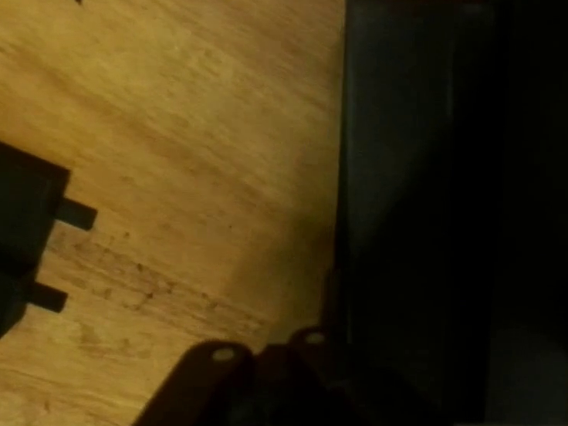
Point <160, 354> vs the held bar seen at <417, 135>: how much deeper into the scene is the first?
My estimate is 0.086 m.

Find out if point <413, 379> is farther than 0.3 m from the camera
no

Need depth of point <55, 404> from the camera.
It's about 0.235 m away.

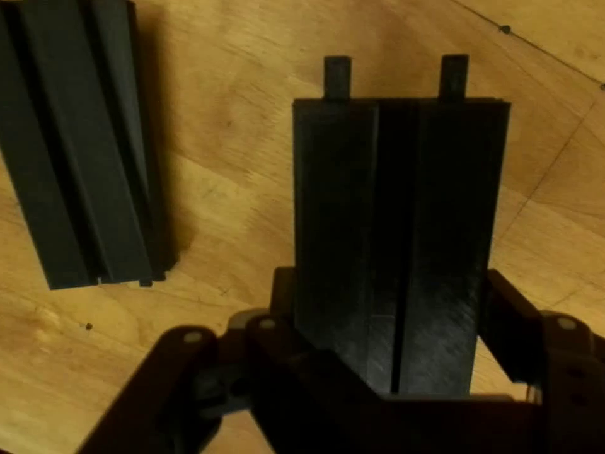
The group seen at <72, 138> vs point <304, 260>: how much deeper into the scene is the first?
My estimate is 0.097 m.

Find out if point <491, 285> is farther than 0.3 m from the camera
no

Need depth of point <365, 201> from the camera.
It's about 0.145 m away.

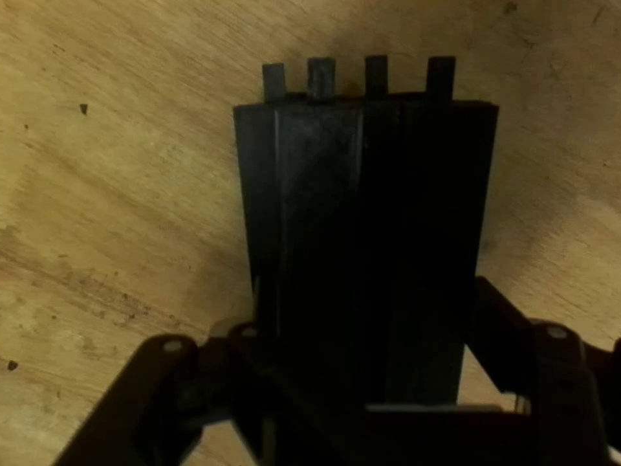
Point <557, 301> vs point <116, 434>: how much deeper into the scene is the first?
My estimate is 0.168 m.

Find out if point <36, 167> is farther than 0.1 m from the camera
yes

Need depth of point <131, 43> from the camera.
It's about 0.199 m away.

